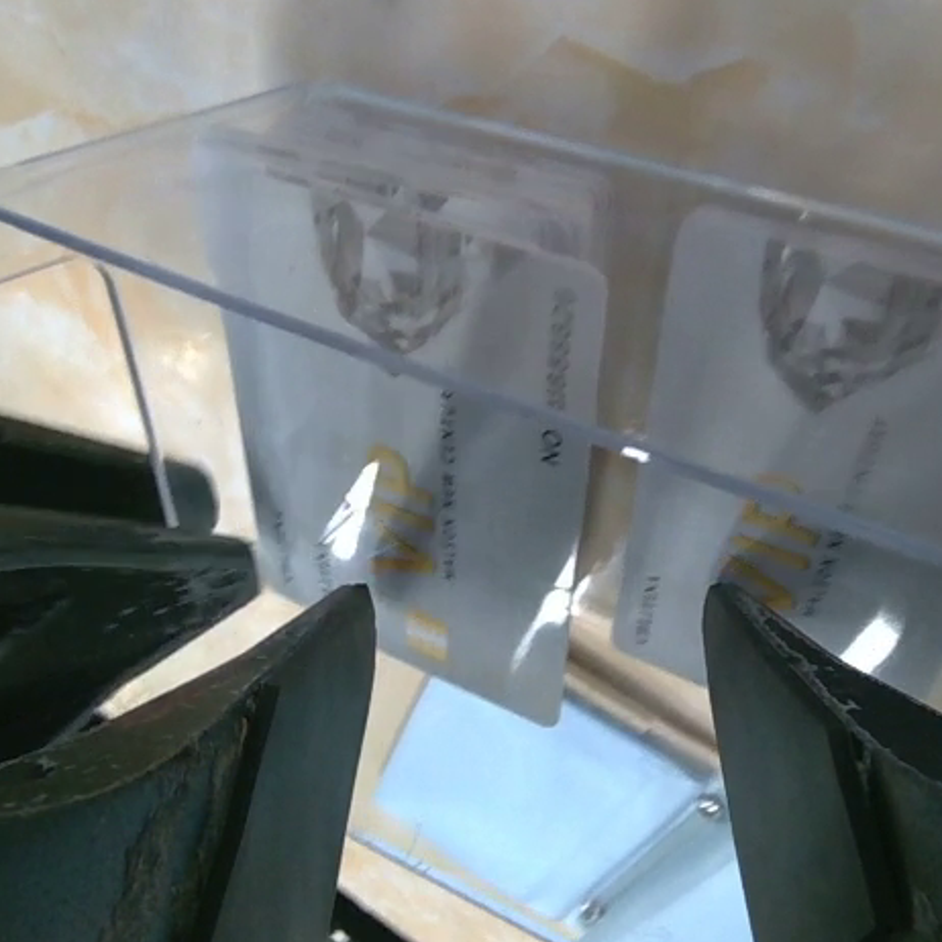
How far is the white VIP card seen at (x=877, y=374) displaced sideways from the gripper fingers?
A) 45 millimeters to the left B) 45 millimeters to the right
B

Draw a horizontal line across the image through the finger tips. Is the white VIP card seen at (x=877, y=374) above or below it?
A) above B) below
A

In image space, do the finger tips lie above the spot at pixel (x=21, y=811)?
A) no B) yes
B

